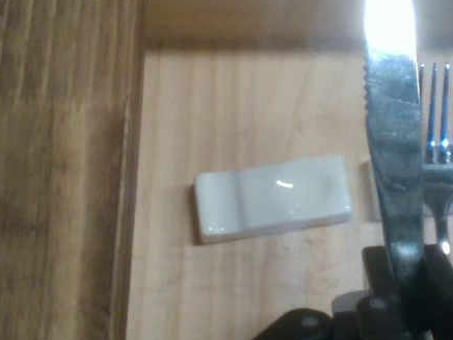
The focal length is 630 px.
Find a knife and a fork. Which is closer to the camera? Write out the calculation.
Knife: at (391, 127), depth ≈ 16.6 cm
Fork: at (444, 137), depth ≈ 30.4 cm
Compare the depths: 16.6 < 30.4
Answer: knife
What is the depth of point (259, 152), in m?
0.323
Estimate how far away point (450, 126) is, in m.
0.311
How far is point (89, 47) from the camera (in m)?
0.220
